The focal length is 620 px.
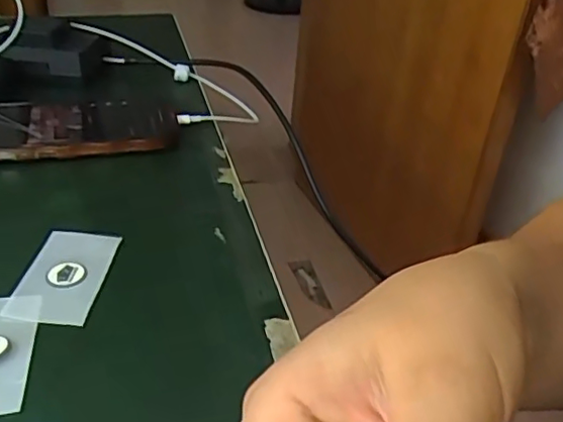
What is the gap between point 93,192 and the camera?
1.240 feet

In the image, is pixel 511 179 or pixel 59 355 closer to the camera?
pixel 59 355

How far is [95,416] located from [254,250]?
0.419 ft

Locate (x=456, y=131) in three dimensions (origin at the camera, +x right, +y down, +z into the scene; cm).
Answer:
(33.2, -15.1, 119.6)

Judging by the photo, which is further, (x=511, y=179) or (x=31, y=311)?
(x=511, y=179)

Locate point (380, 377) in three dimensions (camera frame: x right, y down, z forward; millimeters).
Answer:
(26, 44, 165)

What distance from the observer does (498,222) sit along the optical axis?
129.6 cm

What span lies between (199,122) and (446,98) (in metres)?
0.785

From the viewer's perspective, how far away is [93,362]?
270 millimetres

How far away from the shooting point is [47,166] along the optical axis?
0.410 metres

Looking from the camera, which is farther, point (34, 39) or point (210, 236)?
point (34, 39)

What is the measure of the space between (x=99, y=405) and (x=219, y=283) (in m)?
0.091

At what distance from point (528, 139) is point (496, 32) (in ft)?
0.740

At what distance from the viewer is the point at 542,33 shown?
0.942 metres

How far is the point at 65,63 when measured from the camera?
510 millimetres

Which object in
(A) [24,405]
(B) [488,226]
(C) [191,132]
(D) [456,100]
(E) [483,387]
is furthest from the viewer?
(B) [488,226]

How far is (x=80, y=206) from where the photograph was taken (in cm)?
36.8

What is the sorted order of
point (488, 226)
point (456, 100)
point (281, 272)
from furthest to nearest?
1. point (281, 272)
2. point (488, 226)
3. point (456, 100)

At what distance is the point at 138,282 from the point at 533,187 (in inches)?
44.35

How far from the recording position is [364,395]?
0.164 metres

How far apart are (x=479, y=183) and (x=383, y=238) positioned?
0.784 ft

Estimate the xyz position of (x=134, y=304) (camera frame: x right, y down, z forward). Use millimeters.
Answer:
(-72, 46, 301)

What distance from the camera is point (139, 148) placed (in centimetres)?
42.5
